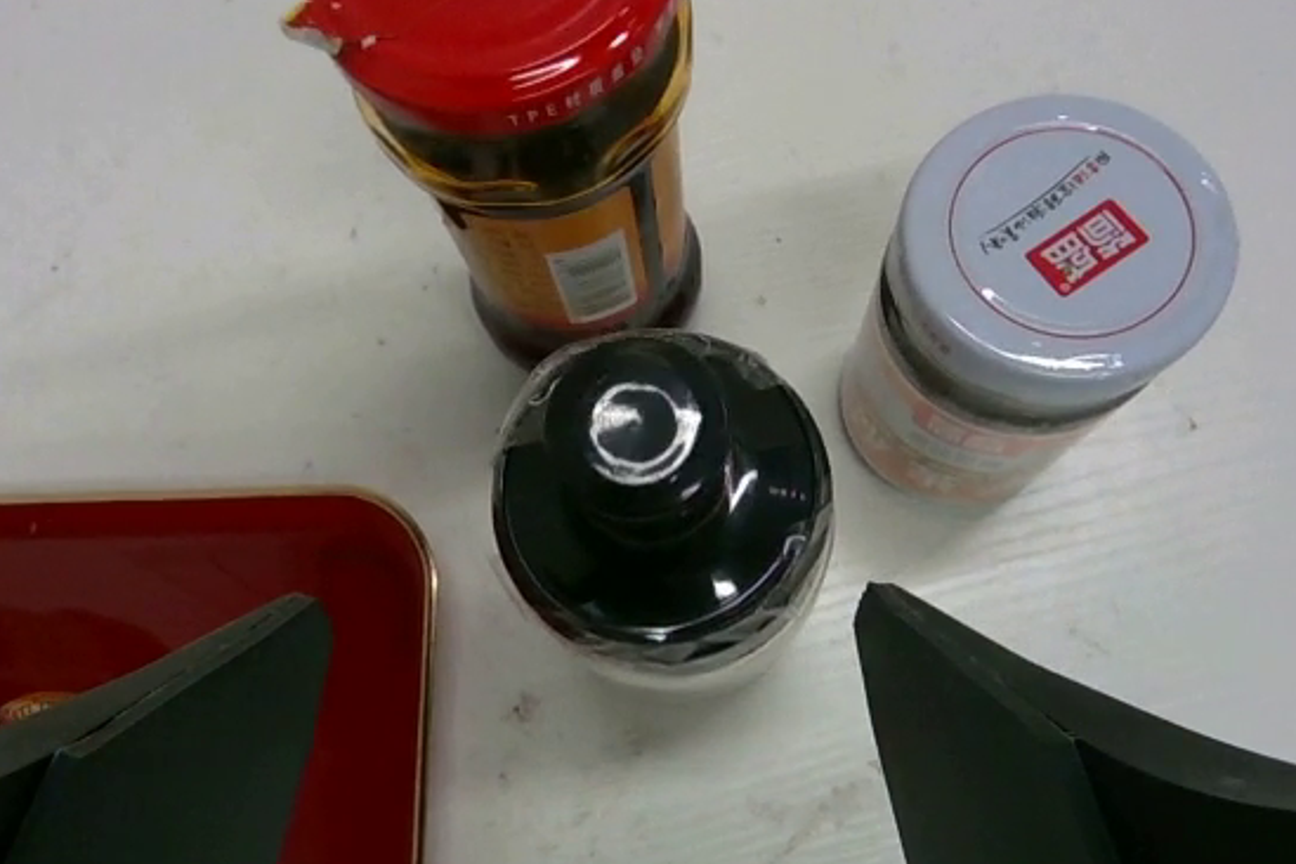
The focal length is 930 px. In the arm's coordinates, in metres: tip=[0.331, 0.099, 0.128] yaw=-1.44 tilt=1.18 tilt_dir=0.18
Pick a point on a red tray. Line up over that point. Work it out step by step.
Red tray: pixel (36, 596)
Spot straight below the gripper: (589, 612)
Error right in the image ≈ -0.183 m
Error up in the image ≈ 0.029 m
Image right, in the arm's axes = (cos(yaw), sin(yaw)) = (cos(-1.44), sin(-1.44)) = (0.130, -0.991)
Image up, in the arm's axes = (-sin(yaw), cos(yaw)) = (0.991, 0.130)
Move = error right * image right + error up * image up = -0.183 * (0.130, -0.991) + 0.029 * (0.991, 0.130) = (0.005, 0.185) m
New position = tip + move = (0.331, 0.099) + (0.005, 0.185) = (0.336, 0.284) m
Distance to move = sqrt(0.005^2 + 0.185^2) = 0.185 m
Lined up before moving (within 0.02 m)? 0.185 >= 0.02, so no
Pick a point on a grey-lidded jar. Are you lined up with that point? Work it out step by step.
Grey-lidded jar: pixel (1058, 260)
Spot straight below the gripper: (589, 612)
Error right in the image ≈ 0.086 m
Error up in the image ≈ 0.065 m
Image right, in the arm's axes = (cos(yaw), sin(yaw)) = (cos(-1.44), sin(-1.44)) = (0.130, -0.991)
Image up, in the arm's axes = (-sin(yaw), cos(yaw)) = (0.991, 0.130)
Move = error right * image right + error up * image up = 0.086 * (0.130, -0.991) + 0.065 * (0.991, 0.130) = (0.076, -0.077) m
New position = tip + move = (0.331, 0.099) + (0.076, -0.077) = (0.407, 0.022) m
Distance to move = sqrt(0.076^2 + (-0.077)^2) = 0.108 m
Lined up (within 0.02 m)? 0.108 >= 0.02, so no
